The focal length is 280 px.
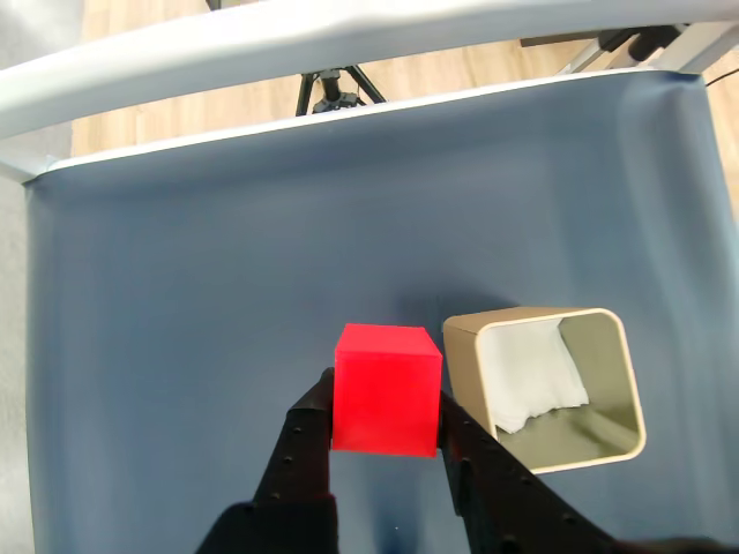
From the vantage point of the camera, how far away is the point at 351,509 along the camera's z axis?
0.226 metres

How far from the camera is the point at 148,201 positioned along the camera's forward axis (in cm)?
24.1

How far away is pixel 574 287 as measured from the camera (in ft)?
0.787

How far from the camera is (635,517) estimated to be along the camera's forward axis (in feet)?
0.712

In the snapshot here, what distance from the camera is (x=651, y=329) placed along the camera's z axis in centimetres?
22.9

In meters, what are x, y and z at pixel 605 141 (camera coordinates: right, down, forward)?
(0.206, -0.114, 0.237)

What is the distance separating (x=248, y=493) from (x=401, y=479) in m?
0.124

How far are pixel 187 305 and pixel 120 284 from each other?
6.0cm

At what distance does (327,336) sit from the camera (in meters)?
0.235

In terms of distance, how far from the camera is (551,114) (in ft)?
0.779

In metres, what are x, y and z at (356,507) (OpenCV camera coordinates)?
(-0.004, 0.183, 0.225)

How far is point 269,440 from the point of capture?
234mm
